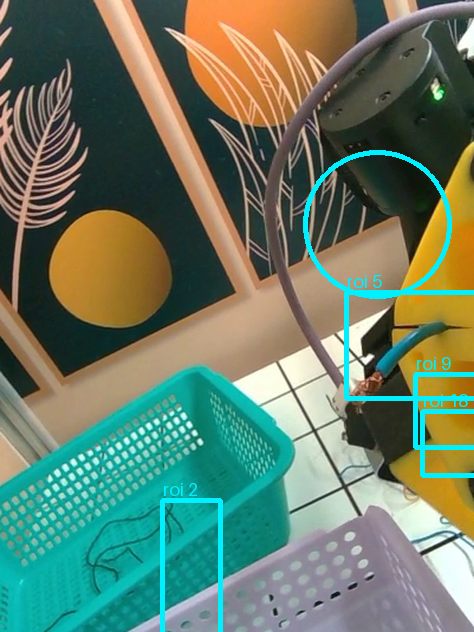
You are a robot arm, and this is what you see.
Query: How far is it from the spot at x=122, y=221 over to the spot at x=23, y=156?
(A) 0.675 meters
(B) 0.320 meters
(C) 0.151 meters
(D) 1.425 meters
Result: C
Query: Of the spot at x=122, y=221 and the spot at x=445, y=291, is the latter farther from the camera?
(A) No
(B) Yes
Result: A
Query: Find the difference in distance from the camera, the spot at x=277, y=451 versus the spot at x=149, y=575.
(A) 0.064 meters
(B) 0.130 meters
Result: A
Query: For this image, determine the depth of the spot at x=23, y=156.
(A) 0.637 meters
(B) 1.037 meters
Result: A
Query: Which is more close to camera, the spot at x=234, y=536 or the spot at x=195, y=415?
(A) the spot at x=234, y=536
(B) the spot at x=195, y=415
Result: A
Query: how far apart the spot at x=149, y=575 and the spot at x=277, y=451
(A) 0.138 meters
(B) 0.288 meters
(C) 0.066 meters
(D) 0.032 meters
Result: A
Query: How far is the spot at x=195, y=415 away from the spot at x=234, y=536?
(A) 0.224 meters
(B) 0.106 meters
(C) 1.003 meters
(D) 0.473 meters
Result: A
